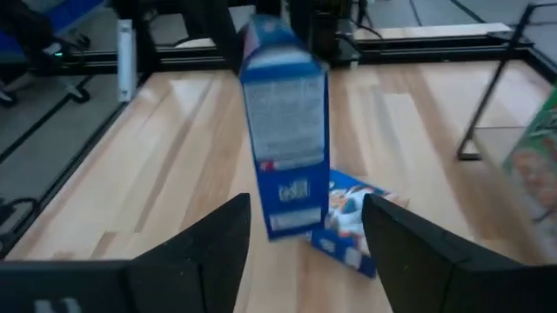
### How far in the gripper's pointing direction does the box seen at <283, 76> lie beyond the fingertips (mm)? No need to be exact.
29

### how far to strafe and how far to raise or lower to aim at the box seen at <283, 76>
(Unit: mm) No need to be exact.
left: 10; up: 45

